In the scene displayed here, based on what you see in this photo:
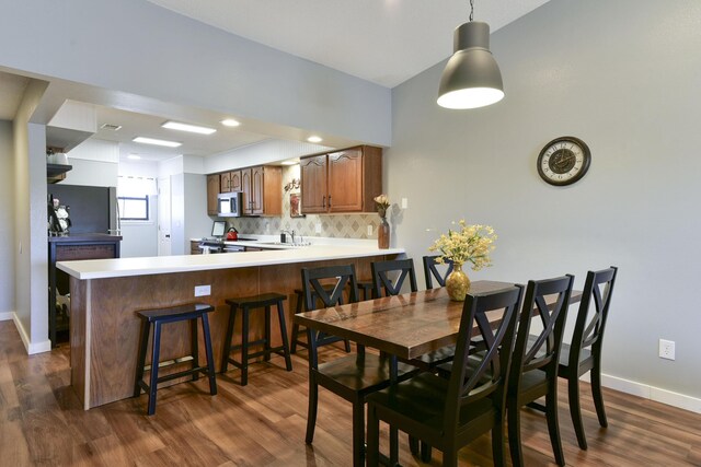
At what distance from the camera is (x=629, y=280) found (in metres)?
2.84

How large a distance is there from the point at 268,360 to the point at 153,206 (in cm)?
615

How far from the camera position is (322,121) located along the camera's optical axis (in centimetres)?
383

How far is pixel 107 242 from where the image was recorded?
4.17 m

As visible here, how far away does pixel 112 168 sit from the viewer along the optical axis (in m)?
6.32

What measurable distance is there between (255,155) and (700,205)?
548 cm

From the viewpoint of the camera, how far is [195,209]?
296 inches

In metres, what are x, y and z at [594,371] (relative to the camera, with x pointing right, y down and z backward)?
(1.42, 0.81, -2.27)

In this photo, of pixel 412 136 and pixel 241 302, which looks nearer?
pixel 241 302

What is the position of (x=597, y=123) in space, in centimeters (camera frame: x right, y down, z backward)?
(187, -84, -295)

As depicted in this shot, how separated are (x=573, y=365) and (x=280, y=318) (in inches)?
81.8

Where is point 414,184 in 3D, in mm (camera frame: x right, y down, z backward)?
(708, -545, -4293)

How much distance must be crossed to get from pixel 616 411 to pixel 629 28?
2.67 metres

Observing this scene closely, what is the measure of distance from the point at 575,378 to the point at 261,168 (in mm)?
5254

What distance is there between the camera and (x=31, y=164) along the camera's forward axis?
11.3 ft

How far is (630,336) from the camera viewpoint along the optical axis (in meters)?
2.86

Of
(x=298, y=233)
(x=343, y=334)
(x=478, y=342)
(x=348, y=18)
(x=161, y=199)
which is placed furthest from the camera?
(x=161, y=199)

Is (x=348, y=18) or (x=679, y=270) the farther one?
(x=348, y=18)

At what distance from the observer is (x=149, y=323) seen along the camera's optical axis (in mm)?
2533

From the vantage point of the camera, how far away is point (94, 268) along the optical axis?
8.21 feet

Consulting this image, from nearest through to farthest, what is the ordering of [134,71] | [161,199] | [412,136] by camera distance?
[134,71] < [412,136] < [161,199]

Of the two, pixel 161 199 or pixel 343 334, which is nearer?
pixel 343 334

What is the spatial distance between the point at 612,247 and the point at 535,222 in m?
0.60
